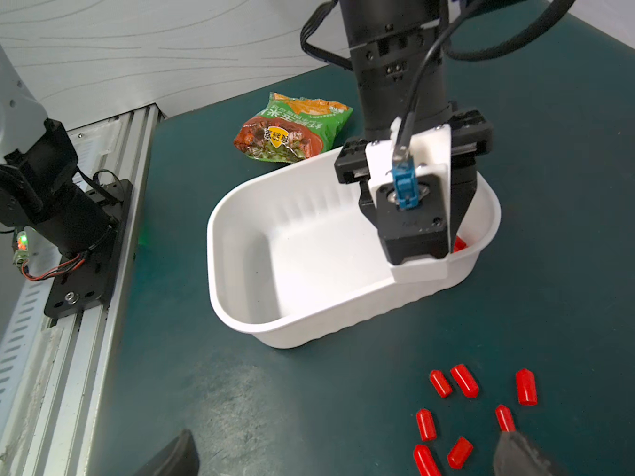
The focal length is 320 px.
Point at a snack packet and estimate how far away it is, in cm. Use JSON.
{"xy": [291, 132], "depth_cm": 40.5}
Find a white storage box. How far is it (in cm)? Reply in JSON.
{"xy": [301, 278], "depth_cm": 33.9}
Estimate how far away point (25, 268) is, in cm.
39.0
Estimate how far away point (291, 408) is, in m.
0.269
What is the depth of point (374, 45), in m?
0.184
